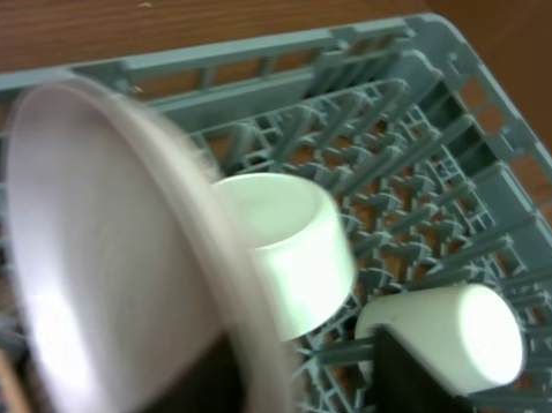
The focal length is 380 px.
The lateral correction needed for the grey dish rack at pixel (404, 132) is to the right.
From the end effector fingertips to the white cup at pixel (285, 209) it is 12.2 cm.
The forward distance from the fingertips along the tool axis to the grey dish rack is 35.2 cm.
